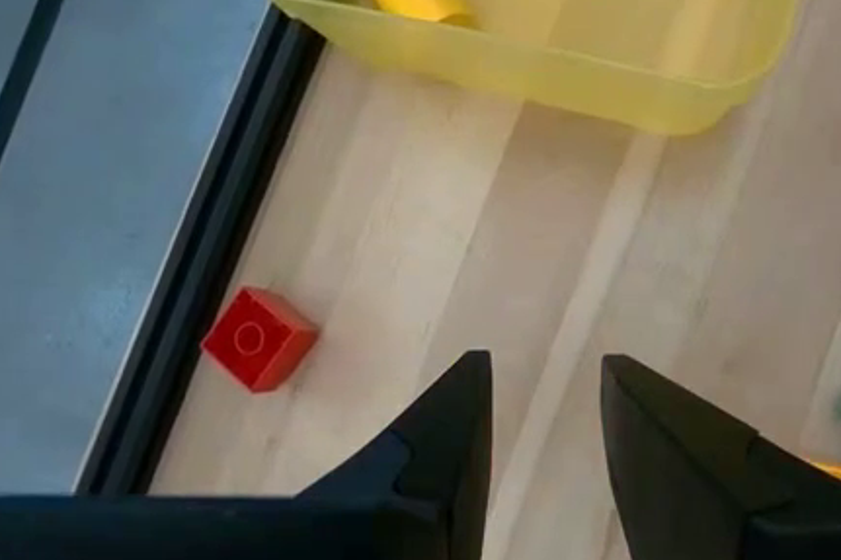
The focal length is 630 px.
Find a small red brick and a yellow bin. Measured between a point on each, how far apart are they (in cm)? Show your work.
Small red brick: at (260, 338), depth ~ 25.7 cm
Yellow bin: at (633, 6), depth ~ 26.1 cm
Difference in the image plane ~ 20.6 cm
Depth difference = 26.1 - 25.7 = 0.4 cm
Distance = sqrt(difference in the image plane**2 + depth difference**2) = sqrt(20.6**2 + 0.4**2) = 20.6 cm
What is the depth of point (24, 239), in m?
1.353
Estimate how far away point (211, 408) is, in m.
0.280
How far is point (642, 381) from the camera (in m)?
0.092
